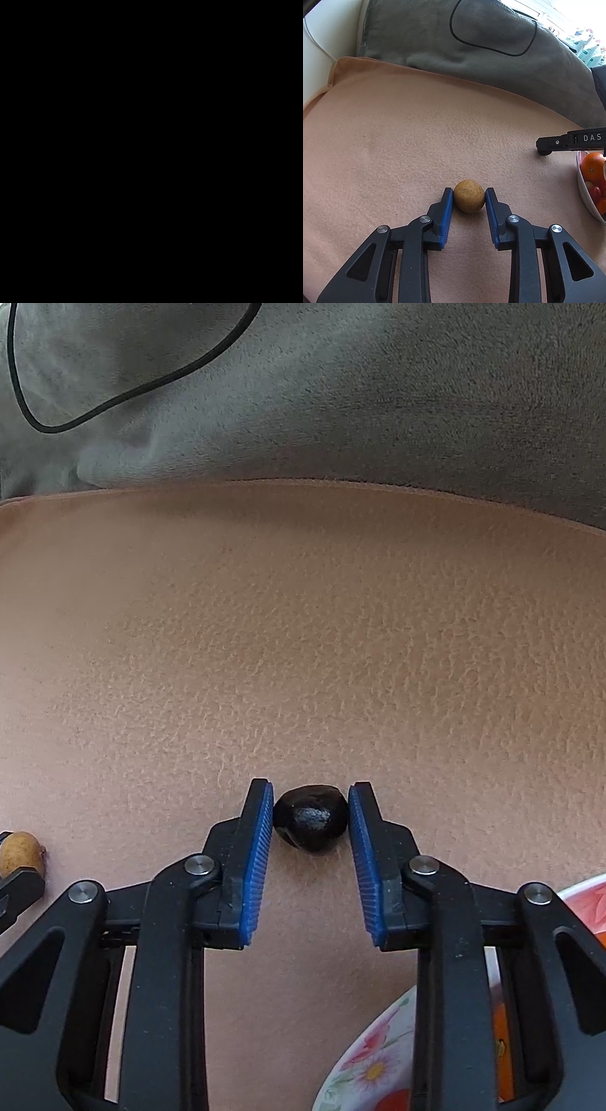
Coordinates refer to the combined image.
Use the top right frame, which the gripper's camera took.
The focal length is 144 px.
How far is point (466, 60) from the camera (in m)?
0.229
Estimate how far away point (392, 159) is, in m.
0.125
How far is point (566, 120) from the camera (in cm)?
35.6
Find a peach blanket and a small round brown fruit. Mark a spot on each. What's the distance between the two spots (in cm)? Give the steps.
Peach blanket: pixel (402, 140), depth ≈ 14.3 cm
Small round brown fruit: pixel (469, 195), depth ≈ 11.1 cm
Difference across the image ≈ 8.7 cm
Depth difference = 14.3 − 11.1 = 3.2 cm
Straight-line distance = √(difference across the image² + depth difference²) = √(8.7² + 3.2²) = 9.3 cm
